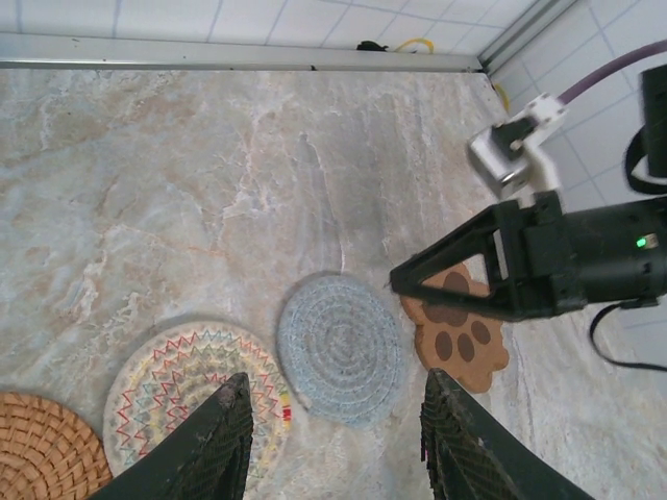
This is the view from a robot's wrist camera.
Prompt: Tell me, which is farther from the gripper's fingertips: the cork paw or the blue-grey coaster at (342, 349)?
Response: the cork paw

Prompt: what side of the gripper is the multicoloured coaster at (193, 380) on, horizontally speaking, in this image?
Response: left

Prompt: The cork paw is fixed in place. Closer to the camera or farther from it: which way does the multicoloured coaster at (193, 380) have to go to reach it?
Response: farther

